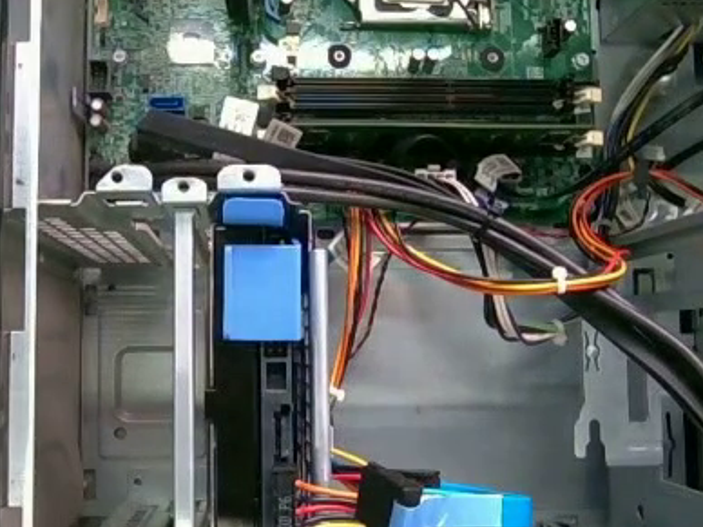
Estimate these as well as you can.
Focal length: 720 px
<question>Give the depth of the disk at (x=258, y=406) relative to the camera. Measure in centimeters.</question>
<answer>19.3 centimeters</answer>
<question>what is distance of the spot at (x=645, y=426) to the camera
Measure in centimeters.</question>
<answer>30.5 centimeters</answer>
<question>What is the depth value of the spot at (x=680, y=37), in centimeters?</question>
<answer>36.0 centimeters</answer>
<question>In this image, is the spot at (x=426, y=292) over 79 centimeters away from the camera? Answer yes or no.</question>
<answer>no</answer>
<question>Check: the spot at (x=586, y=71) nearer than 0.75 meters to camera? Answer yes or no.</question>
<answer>yes</answer>
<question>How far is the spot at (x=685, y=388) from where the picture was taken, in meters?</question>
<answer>0.245 meters</answer>
